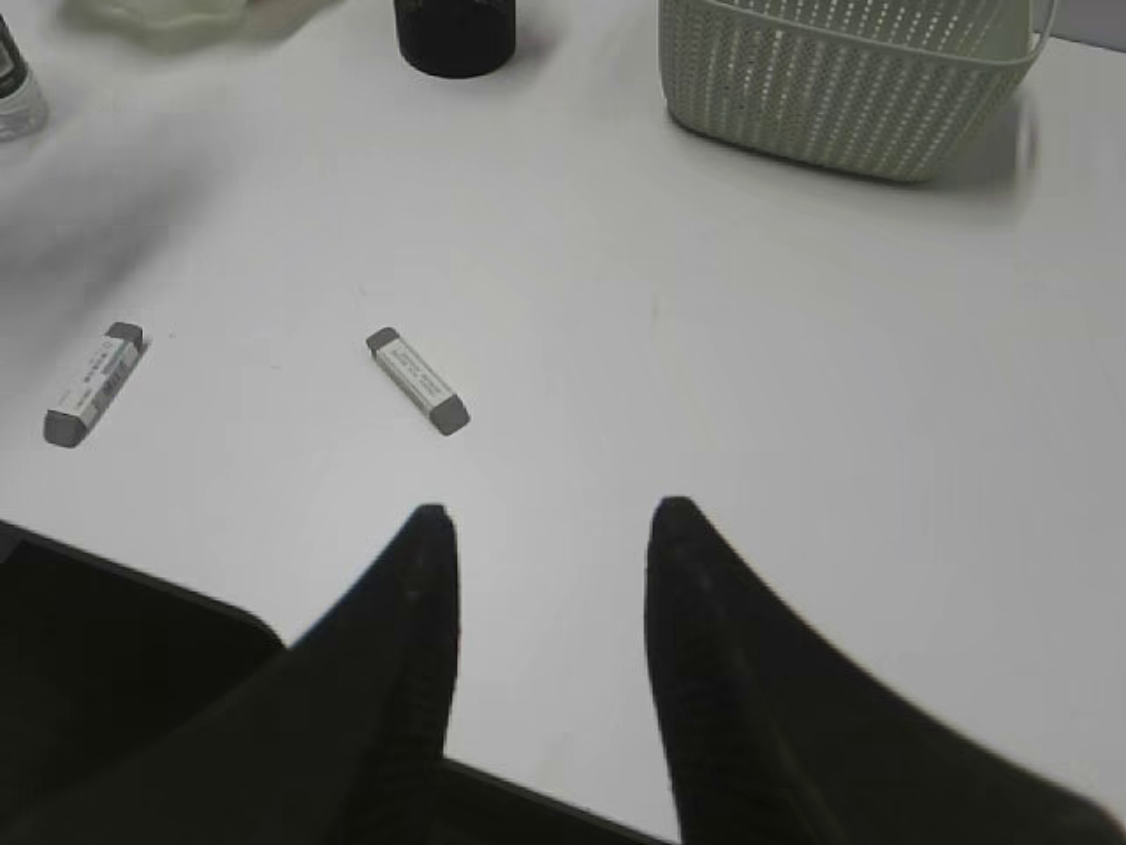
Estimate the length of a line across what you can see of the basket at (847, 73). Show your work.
True span ≈ 17.9 cm
Edges: (664, 92), (1012, 92)
Apparent span = 1012 − 664 = 348 px
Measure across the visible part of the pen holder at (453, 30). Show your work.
True span ≈ 7.1 cm
Edges: (398, 39), (514, 39)
Apparent span = 514 − 398 = 116 px
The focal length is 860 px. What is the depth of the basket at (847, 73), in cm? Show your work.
Distance = focal length × true span / apparent span = 860 × 17.9 / 348 = 44.2 cm
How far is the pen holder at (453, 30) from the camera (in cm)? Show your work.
Distance = focal length × true span / apparent span = 860 × 7.1 / 116 = 52.6 cm
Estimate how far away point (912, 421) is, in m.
0.39
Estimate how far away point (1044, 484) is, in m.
0.38
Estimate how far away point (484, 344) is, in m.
0.41
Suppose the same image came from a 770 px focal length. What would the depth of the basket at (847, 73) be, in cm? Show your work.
Distance = focal length × true span / apparent span = 770 × 17.9 / 348 = 39.6 cm
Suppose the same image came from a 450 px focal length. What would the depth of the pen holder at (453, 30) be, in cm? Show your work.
Distance = focal length × true span / apparent span = 450 × 7.1 / 116 = 27.5 cm
